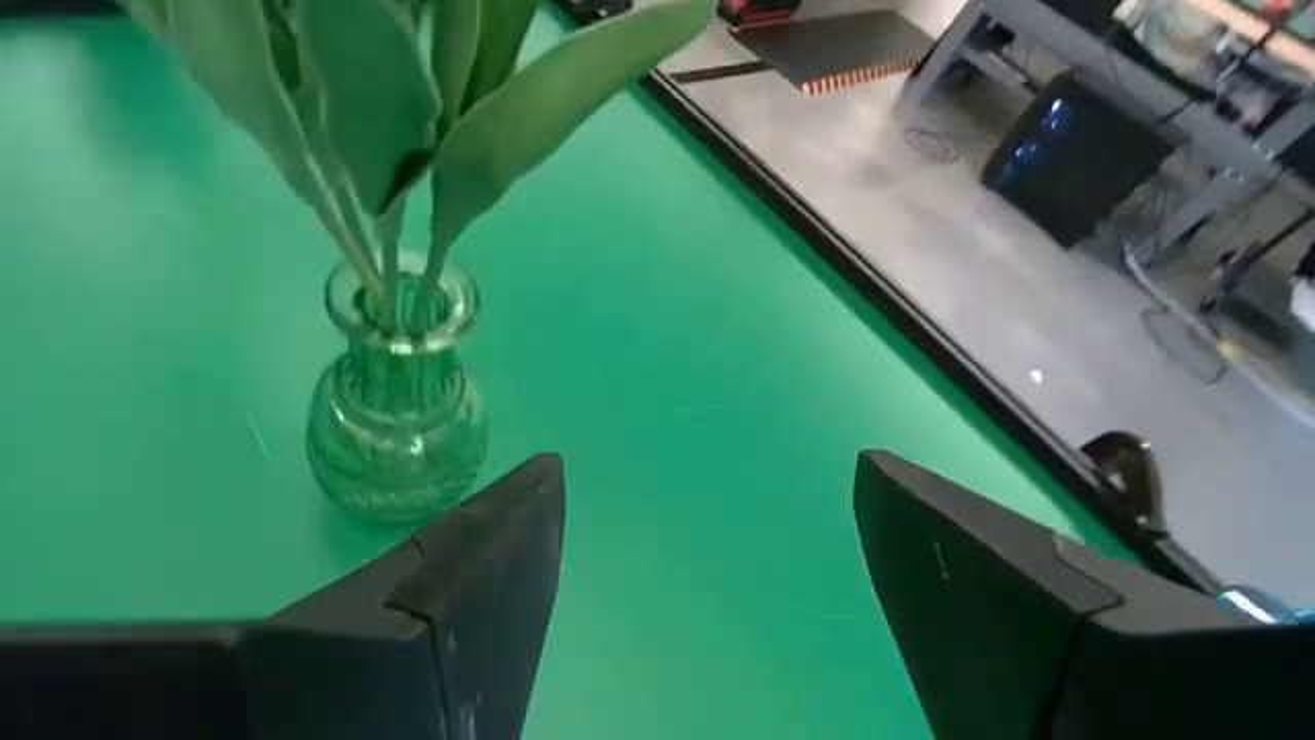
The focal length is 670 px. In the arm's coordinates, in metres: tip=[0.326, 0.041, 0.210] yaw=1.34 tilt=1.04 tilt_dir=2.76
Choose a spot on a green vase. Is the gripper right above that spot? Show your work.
Green vase: at (395, 428)
Where the gripper would land: (548, 725)
Offset right in the picture ~ -0.076 m
Offset up in the picture ~ 0.084 m
Picture right, in the arm's axes = (cos(yaw), sin(yaw)) = (cos(1.34), sin(1.34)) = (0.229, 0.973)
Picture up, in the arm's axes = (-sin(yaw), cos(yaw)) = (-0.973, 0.229)
Move = offset right * picture right + offset up * picture up = -0.076 * (0.229, 0.973) + 0.084 * (-0.973, 0.229) = (-0.099, -0.055) m
Target = tip + move = (0.326, 0.041) + (-0.099, -0.055) = (0.227, -0.014) m
Distance to move = sqrt((-0.099)**2 + (-0.055)**2) = 0.113 m
Lined up (within 0.02 m)? 0.113 >= 0.02, so no
